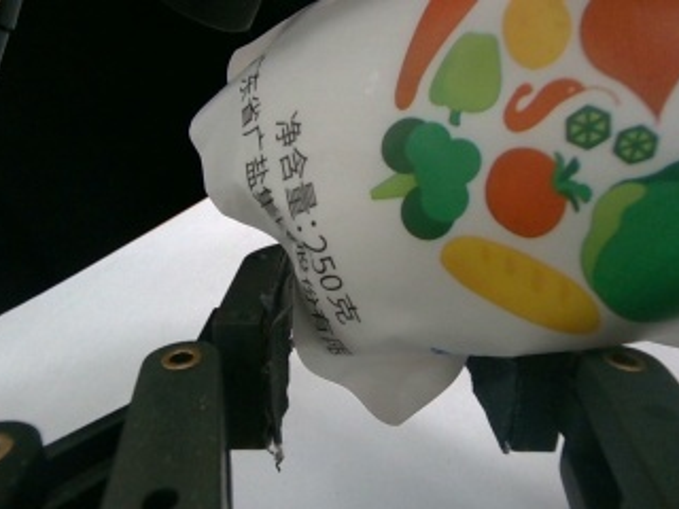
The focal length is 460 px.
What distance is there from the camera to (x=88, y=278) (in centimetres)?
37.6

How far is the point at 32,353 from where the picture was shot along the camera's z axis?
0.994 feet

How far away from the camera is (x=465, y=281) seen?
0.069m

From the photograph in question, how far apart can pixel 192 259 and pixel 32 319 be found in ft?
0.417

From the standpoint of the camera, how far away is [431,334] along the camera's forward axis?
77mm

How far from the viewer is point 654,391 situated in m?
0.064

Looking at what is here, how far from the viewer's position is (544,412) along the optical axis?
0.079 metres

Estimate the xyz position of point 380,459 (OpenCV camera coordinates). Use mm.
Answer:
(16, 77, 174)

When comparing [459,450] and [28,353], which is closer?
[459,450]

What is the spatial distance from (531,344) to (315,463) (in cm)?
13.5

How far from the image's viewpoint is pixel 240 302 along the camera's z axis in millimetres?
80

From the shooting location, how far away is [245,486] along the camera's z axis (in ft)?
0.584

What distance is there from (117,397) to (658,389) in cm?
24.7

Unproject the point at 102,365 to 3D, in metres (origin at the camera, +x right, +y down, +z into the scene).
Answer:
(-0.140, 0.066, 0.270)

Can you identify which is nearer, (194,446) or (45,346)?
(194,446)

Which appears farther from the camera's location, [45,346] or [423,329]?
[45,346]

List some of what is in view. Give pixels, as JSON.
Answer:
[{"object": "bag", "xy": [542, 168]}]

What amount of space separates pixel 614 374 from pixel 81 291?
0.380 m
